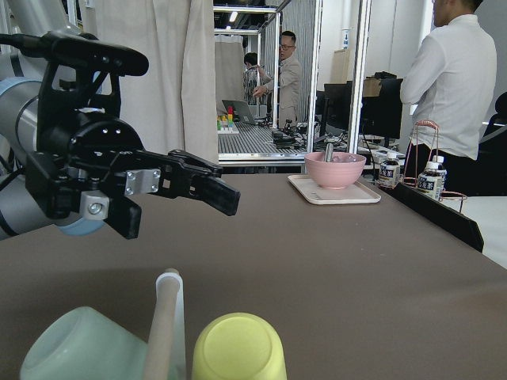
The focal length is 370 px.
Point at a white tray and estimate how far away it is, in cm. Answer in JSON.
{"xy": [356, 193], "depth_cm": 112.7}
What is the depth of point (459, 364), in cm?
43.6
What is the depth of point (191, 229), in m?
0.84
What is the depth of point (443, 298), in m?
0.57
